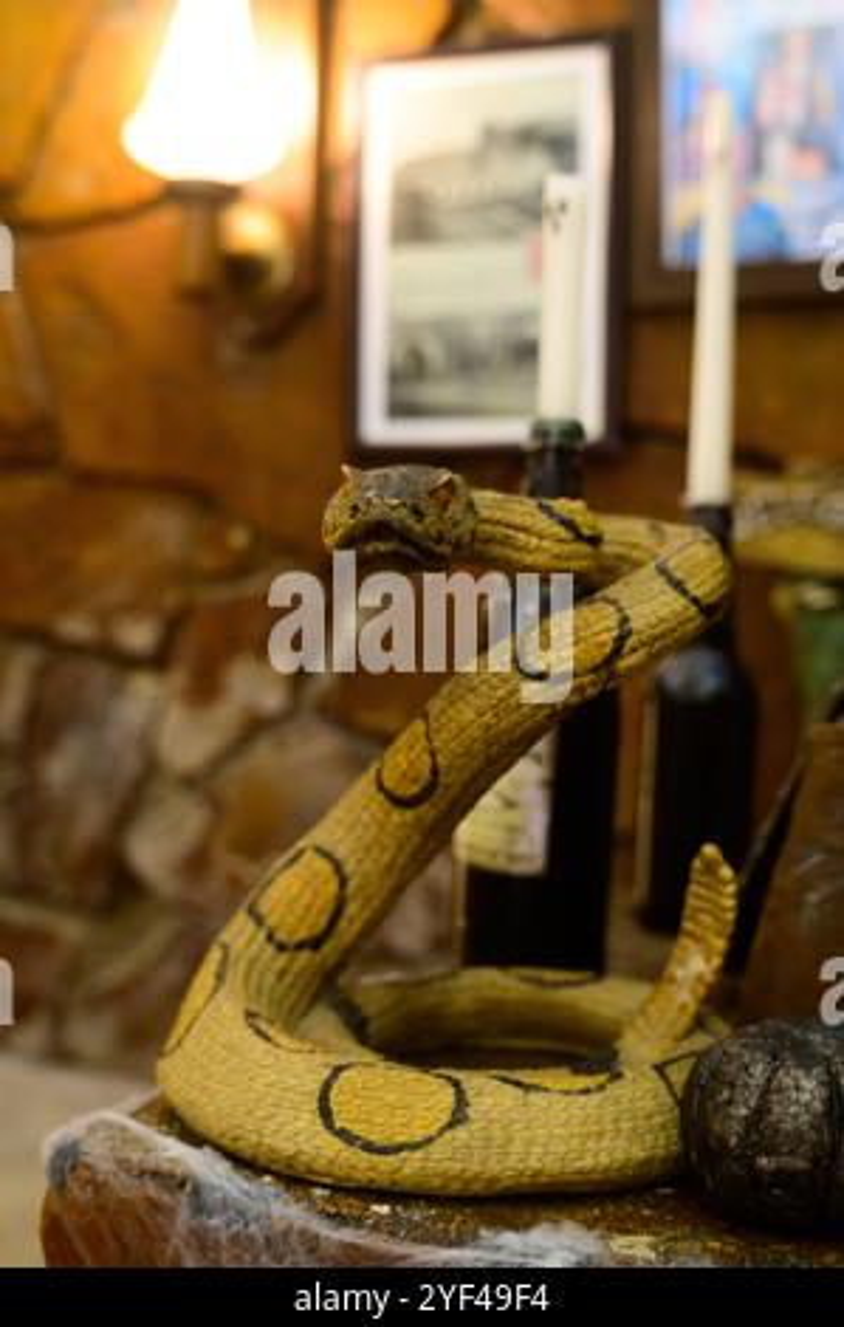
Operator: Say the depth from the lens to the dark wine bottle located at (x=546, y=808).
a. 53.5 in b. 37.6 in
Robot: a. 53.5 in
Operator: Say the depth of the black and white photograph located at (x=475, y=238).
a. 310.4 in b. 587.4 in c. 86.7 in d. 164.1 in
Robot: c. 86.7 in
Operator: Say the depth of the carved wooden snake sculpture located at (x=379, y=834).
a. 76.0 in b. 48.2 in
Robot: b. 48.2 in
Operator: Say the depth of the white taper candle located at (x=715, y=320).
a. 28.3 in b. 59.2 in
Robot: b. 59.2 in
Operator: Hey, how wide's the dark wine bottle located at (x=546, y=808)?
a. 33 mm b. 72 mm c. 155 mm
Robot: b. 72 mm
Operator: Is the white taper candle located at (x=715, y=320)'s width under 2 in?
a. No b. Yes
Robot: b. Yes
